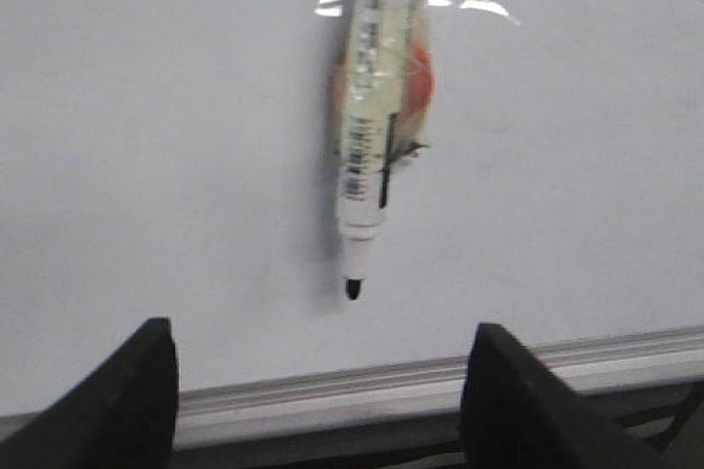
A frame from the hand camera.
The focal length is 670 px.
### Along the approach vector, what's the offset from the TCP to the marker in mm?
84 millimeters in the pointing direction.

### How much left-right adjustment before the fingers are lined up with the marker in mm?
About 16 millimeters to the right.

